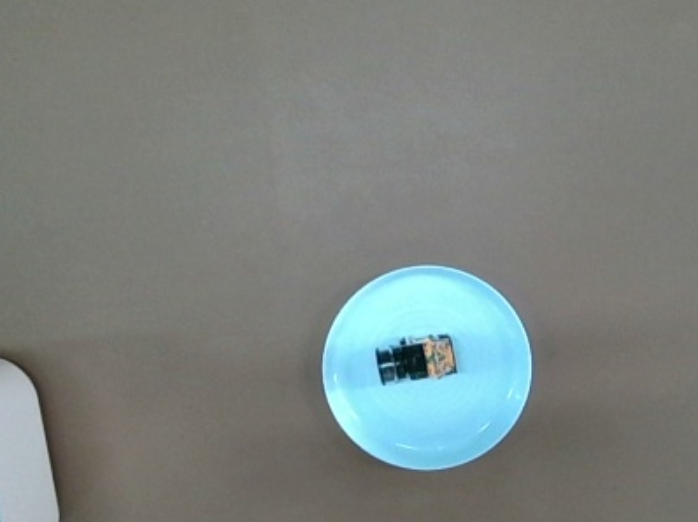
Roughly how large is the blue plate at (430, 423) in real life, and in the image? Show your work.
True size ~ 18.4 cm
Edge pixels: (323, 368), (530, 368)
Size in pixels = 530 - 323 = 207 px
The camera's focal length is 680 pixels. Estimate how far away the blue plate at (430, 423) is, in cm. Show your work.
Distance from the camera = focal length * true size / size in pixels = 680 * 18.4 / 207 = 60.4 cm
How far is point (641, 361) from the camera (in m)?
0.616
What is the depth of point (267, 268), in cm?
60.5
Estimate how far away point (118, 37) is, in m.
0.575
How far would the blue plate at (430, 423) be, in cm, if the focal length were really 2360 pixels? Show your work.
Distance from the camera = focal length * true size / size in pixels = 2360 * 18.4 / 207 = 209.8 cm
